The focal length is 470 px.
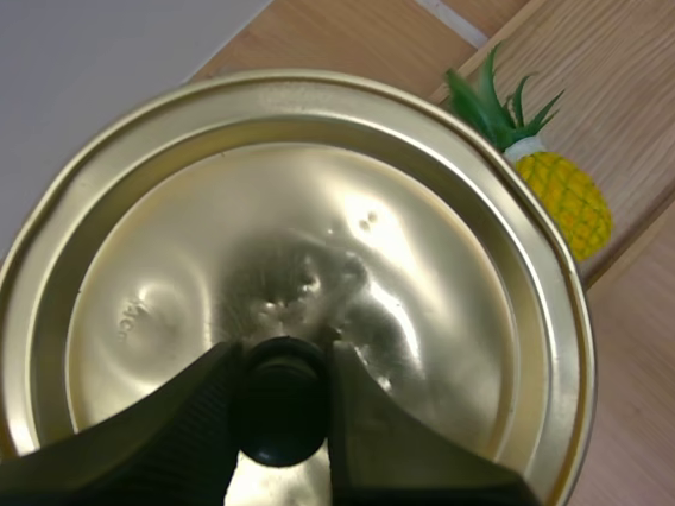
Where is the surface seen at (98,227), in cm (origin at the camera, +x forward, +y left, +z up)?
(13.5, 7.1, 0.8)

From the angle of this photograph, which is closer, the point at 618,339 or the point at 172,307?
the point at 172,307

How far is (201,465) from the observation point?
0.308 feet

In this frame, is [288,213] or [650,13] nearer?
[288,213]

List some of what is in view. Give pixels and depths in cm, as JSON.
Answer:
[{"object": "knob", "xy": [284, 396], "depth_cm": 11.1}]

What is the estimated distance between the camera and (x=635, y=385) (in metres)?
0.28

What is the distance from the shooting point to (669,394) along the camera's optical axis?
28.2cm

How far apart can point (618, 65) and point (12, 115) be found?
44.2 cm

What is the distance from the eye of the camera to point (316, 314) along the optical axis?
0.455 feet

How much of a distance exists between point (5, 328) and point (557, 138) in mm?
311

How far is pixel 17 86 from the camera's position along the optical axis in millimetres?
353

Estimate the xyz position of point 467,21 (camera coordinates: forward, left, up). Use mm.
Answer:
(330, -94, 167)

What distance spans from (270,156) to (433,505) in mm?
106

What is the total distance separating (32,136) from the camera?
34.3 cm

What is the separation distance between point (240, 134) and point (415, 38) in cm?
24.8

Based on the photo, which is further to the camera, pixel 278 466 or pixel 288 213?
pixel 288 213

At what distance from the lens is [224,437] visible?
0.356 ft

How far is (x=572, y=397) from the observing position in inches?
5.07
